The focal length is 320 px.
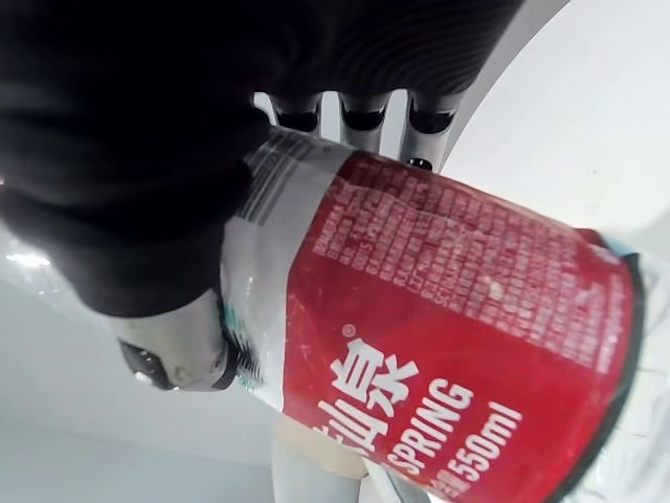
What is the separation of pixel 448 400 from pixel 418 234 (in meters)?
0.039

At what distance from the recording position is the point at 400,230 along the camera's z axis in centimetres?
7.5

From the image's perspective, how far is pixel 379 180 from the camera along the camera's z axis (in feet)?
0.264

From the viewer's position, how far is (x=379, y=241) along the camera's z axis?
74 millimetres

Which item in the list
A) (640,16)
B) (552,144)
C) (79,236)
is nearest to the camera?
(79,236)

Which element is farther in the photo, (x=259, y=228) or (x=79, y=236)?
(x=259, y=228)

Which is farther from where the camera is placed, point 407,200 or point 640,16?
point 640,16

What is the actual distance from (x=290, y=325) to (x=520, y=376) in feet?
0.171

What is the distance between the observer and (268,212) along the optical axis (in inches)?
3.02

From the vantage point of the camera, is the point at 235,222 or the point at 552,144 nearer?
the point at 235,222

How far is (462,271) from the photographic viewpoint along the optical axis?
0.072 meters

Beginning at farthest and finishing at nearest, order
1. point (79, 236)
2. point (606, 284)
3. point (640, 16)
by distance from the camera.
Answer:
point (640, 16) > point (606, 284) > point (79, 236)

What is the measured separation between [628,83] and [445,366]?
304 millimetres

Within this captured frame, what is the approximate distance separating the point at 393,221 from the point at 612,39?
33.4cm

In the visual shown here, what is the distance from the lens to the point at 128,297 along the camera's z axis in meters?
0.061

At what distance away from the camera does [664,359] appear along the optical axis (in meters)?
0.064

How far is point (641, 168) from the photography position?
0.692 feet

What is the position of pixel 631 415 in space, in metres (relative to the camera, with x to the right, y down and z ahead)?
(0.063, 0.032, 0.064)

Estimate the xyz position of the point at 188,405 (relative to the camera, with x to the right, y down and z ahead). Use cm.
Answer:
(-51.5, 52.4, 116.2)

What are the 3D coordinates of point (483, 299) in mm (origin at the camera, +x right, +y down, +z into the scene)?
(35, 8, 70)

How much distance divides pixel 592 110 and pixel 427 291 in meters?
0.311

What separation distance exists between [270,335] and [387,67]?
6.5 cm

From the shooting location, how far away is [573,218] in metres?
0.261
